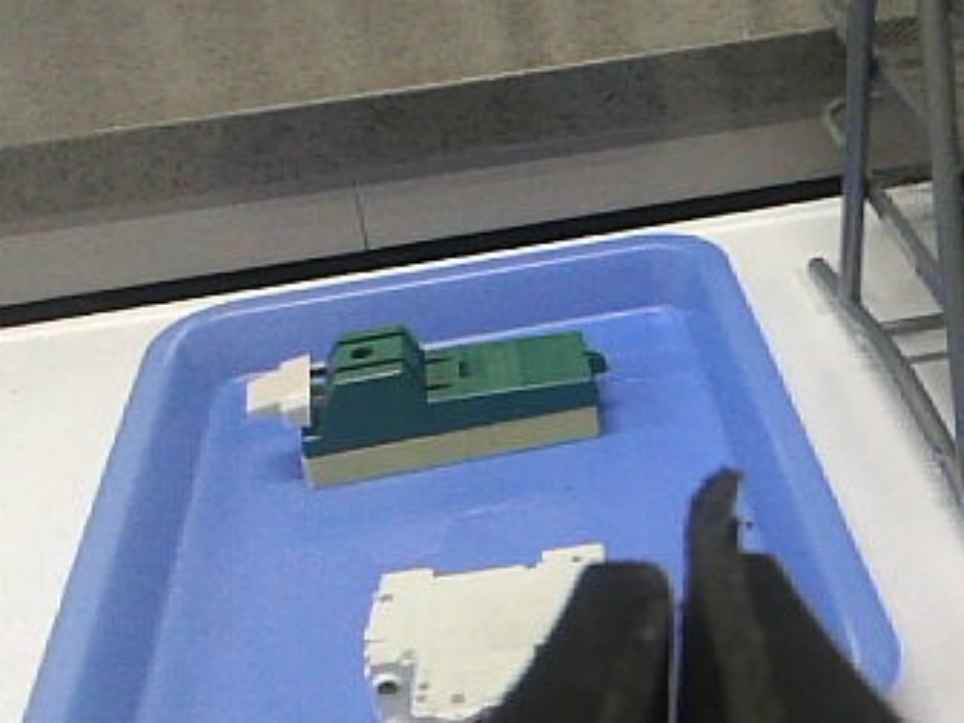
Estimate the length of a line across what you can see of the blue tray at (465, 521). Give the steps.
Real size ≈ 26.7 cm
Opposite edges: (50, 644), (798, 423)
Size in pixels = √((798 − 50)² + (644 − 423)²) = 780 px
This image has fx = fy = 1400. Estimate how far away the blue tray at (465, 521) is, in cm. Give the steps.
Distance from the camera = focal length × real size / size in pixels = 1400 × 26.7 / 780 = 47.9 cm
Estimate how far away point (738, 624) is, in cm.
9.9
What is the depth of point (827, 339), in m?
0.632
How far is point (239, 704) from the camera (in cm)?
46.5
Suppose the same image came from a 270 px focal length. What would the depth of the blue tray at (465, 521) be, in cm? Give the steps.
Distance from the camera = focal length × real size / size in pixels = 270 × 26.7 / 780 = 9.2 cm
